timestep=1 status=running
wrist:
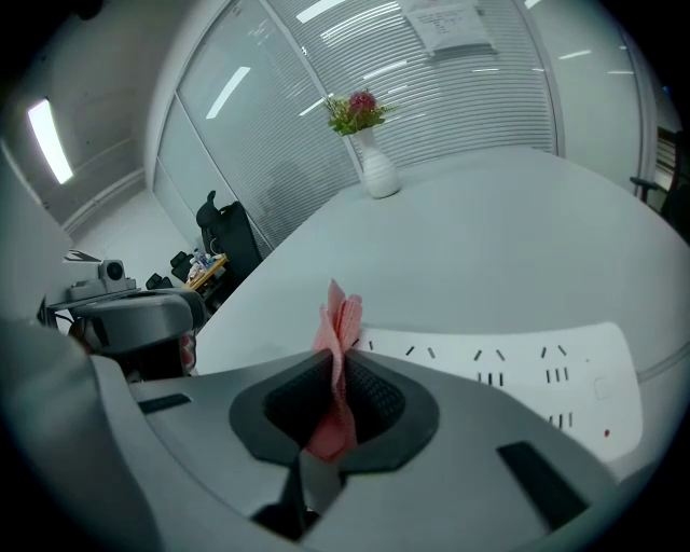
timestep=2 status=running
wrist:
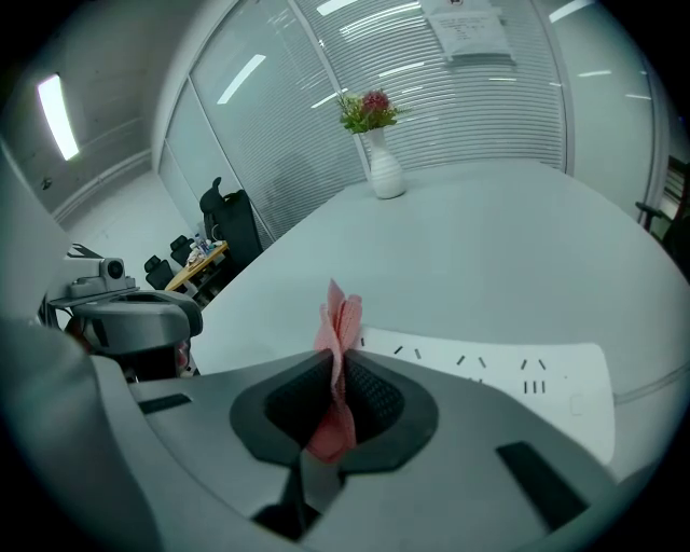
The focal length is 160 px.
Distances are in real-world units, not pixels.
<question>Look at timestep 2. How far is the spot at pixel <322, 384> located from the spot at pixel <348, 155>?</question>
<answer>Roughly 108 centimeters</answer>
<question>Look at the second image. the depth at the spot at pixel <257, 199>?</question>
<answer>Roughly 139 centimeters</answer>
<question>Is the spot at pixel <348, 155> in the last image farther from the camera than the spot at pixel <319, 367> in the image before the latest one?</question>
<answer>Yes</answer>
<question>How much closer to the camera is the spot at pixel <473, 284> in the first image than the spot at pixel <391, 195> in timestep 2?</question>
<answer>32 centimeters</answer>
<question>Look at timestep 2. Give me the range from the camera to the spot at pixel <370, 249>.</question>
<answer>Roughly 28 centimeters</answer>
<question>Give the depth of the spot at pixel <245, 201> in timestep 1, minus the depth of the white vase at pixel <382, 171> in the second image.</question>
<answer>93 centimeters</answer>
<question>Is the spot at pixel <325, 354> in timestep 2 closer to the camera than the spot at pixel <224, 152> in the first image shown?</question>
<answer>Yes</answer>
